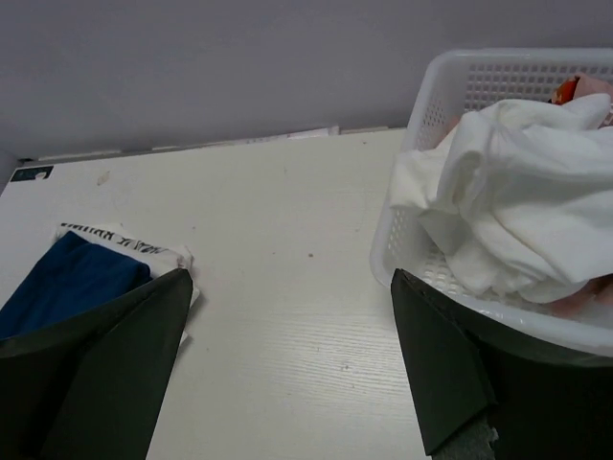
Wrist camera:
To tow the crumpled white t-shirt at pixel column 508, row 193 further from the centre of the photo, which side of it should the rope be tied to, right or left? right
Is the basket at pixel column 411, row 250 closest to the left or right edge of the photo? right
